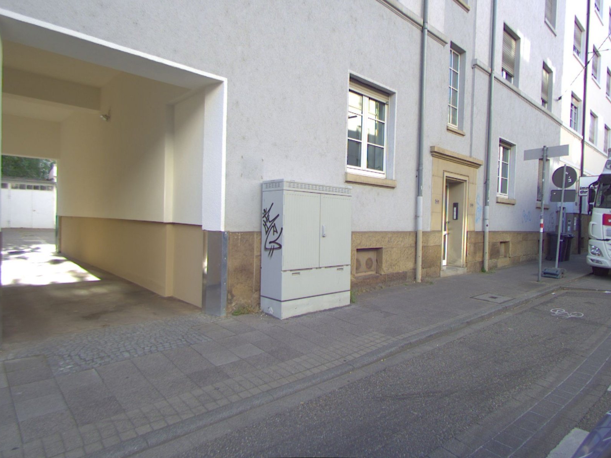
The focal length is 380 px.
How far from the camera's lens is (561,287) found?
8460mm

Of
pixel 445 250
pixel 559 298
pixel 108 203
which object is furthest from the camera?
pixel 445 250

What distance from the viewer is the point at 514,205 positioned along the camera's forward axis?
12.1m

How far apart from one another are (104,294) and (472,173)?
8.88 m

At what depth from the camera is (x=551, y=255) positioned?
14418 mm

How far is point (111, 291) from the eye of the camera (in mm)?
6569

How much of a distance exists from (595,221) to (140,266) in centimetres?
1192

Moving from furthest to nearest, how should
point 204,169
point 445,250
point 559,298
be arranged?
point 445,250
point 559,298
point 204,169

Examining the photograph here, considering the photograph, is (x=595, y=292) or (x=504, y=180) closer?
(x=595, y=292)

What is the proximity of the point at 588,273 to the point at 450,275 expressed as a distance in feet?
16.5

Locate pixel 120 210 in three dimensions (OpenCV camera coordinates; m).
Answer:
(-3.81, -0.36, 7.94)

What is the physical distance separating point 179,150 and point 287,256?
8.35ft

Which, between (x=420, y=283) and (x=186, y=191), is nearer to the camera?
(x=186, y=191)

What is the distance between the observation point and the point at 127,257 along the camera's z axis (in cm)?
784

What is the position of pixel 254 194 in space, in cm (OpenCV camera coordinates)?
(-73, -48, 546)

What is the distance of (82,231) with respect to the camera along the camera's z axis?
1074cm

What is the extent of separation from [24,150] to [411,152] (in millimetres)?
11735

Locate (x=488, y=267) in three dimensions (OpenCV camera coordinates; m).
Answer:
(5.17, 1.05, 10.59)

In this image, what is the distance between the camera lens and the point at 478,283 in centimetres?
827

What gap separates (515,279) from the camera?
8.88 metres

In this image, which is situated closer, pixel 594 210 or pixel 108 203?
pixel 108 203

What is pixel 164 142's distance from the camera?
6.23 metres

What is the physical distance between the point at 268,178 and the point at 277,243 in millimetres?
917
